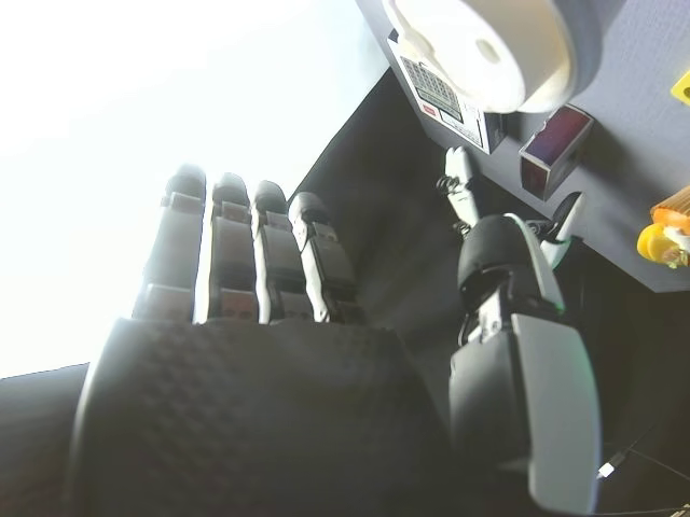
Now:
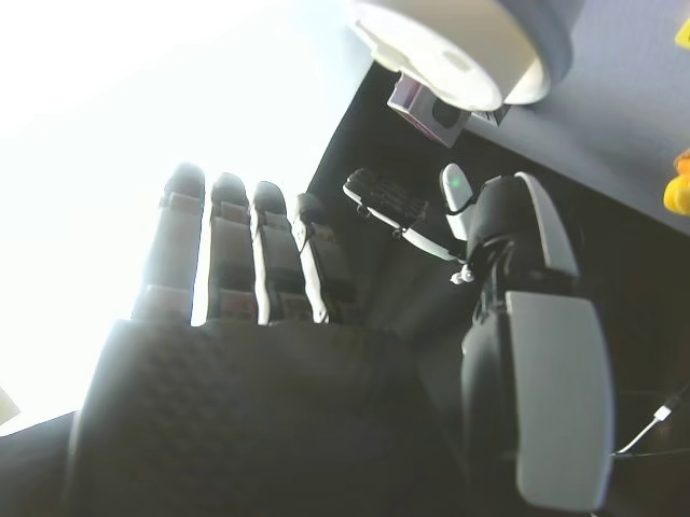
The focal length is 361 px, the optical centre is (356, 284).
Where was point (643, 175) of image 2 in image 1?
[618, 221]
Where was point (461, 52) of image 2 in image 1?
[497, 38]
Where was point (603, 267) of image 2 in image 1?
[570, 306]
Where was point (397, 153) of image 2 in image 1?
[389, 168]
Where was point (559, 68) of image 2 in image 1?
[586, 72]
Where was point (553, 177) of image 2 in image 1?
[534, 214]
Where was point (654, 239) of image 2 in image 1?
[620, 286]
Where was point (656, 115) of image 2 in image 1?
[640, 164]
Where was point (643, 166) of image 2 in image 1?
[620, 213]
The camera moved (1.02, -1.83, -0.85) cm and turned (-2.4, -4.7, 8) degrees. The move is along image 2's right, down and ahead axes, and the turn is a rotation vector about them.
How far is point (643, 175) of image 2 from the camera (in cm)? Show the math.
Match in image 1: (618, 221)
Lens distortion: too large to triangulate
Depth ≈ 55.1 cm
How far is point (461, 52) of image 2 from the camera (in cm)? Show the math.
Match in image 1: (497, 38)
Lens distortion: small
Without the rotation = (497, 38) rotated by (2.4, 4.7, -8) degrees = (498, -14)
Shift in y = -14 − 52 = -66 px
Pixels from centre = -14 − 284 = -298 px
Depth = (focal length × move down − pixels from centre × move ahead) / shift = (361 × (-1.83) − (-298) × (-0.85)) / (-66) = (-660.63 − 253.3) / (-66) = -913.93 / (-66) = 13.8 cm
